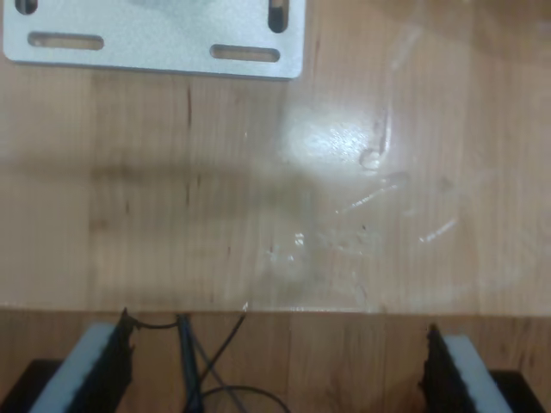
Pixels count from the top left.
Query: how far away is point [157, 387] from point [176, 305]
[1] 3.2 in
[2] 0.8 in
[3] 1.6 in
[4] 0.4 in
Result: [3]
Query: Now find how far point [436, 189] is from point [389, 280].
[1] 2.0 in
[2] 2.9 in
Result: [1]
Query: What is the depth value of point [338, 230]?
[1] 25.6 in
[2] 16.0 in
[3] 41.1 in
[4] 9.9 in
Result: [4]
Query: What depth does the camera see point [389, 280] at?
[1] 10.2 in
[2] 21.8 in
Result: [1]
